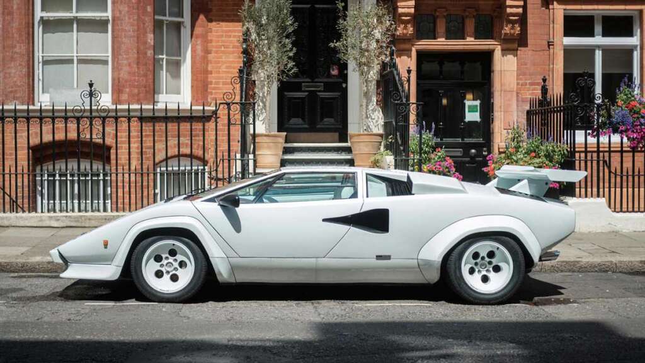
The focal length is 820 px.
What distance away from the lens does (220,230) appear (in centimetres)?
754

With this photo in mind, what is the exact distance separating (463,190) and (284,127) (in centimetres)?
751

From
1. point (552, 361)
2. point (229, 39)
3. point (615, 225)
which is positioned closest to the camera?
point (552, 361)

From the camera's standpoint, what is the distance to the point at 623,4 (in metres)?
14.9

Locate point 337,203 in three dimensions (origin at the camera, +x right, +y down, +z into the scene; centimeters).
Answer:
(14, 20, 760)

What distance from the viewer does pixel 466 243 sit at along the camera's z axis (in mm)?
7566

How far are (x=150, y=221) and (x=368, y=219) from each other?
1989mm

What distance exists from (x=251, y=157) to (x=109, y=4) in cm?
357

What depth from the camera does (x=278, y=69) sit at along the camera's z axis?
45.5 feet

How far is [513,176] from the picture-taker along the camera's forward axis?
830cm

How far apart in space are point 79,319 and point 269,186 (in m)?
2.10

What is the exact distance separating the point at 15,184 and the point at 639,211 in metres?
9.73

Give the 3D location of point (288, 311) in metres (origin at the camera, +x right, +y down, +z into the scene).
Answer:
(-0.30, 1.15, 7.32)

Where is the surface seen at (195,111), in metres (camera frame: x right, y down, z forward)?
(-2.20, -1.21, 14.30)

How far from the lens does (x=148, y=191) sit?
41.4 ft

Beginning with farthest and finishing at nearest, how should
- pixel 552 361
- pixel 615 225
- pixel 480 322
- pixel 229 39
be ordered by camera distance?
pixel 229 39 → pixel 615 225 → pixel 480 322 → pixel 552 361

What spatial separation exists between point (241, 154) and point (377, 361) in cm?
750

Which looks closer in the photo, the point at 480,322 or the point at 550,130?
the point at 480,322

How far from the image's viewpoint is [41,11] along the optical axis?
14.0m

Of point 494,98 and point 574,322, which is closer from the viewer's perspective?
point 574,322

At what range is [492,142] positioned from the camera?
14758 millimetres

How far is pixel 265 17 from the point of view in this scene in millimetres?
13789

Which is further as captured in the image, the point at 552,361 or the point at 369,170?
the point at 369,170
